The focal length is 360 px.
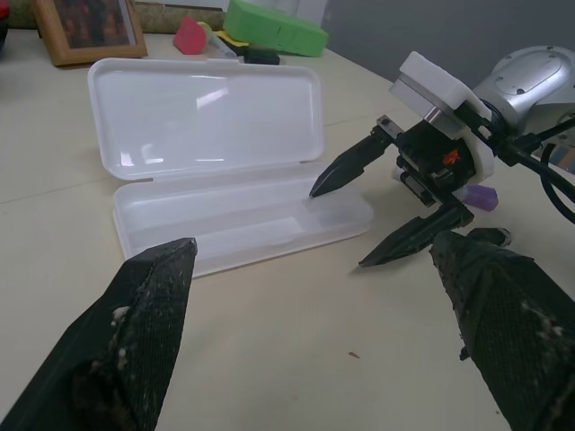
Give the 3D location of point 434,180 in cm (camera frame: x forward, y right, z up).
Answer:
(25.5, 10.4, 2.7)

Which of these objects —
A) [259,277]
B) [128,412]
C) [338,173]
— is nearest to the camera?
[128,412]

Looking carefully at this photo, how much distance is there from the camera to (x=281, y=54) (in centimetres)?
74.7

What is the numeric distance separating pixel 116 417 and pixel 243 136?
294 mm

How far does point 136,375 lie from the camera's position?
0.202 feet

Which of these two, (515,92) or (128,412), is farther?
(515,92)

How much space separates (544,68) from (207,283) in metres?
0.263

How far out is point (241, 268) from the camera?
23.9cm

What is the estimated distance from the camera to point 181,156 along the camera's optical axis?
0.308 meters

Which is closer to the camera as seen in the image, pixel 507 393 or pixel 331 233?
pixel 507 393

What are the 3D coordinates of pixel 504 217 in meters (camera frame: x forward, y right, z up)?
(0.390, 0.236, -0.001)

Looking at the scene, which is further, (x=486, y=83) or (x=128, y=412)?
(x=486, y=83)

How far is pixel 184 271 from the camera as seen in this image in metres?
0.091

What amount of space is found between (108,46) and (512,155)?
0.541m

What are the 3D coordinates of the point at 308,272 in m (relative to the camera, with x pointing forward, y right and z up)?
(0.254, 0.014, -0.039)

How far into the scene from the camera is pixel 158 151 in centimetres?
29.8

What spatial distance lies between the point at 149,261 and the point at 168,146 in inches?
9.73

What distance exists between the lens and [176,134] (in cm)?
30.2

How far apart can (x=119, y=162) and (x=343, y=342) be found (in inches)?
8.60

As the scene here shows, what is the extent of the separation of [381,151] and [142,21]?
0.576m

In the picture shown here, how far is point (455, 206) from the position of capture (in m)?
0.248

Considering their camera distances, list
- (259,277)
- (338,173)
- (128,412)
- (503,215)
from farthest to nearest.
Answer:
(503,215) > (338,173) > (259,277) > (128,412)

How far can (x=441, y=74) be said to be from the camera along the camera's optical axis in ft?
0.624
